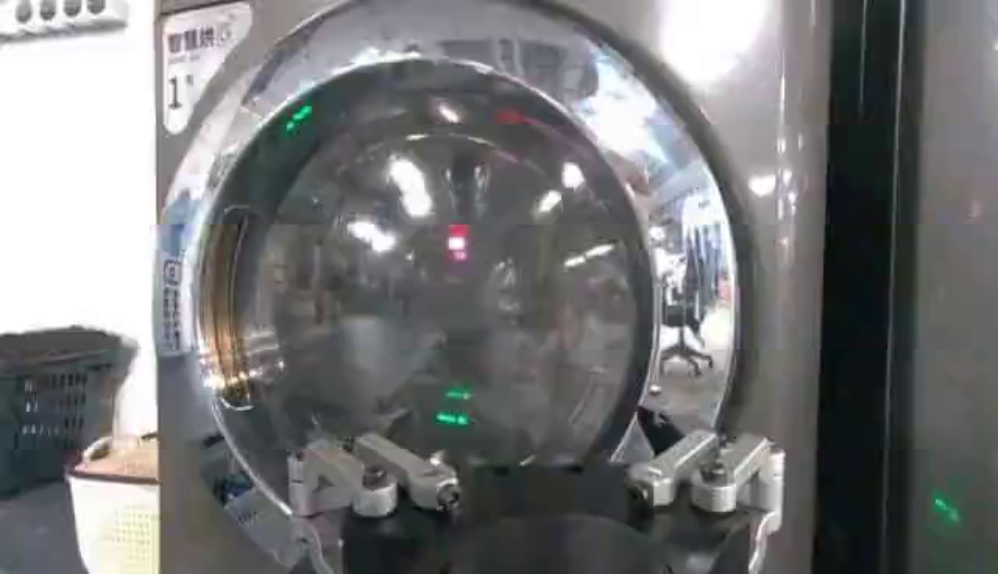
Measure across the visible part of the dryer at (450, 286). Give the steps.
Real span ≈ 62.9 cm
Endpoints: (158, 286), (819, 286)
Span in the image = 819 - 158 = 661 px
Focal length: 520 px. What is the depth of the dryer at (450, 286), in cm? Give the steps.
Distance = focal length · real span / span in the image = 520 · 62.9 / 661 = 49.5 cm
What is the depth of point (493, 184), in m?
0.495
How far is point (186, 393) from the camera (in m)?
0.514
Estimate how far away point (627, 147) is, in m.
0.450
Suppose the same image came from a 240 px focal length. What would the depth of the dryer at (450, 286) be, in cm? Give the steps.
Distance = focal length · real span / span in the image = 240 · 62.9 / 661 = 22.8 cm
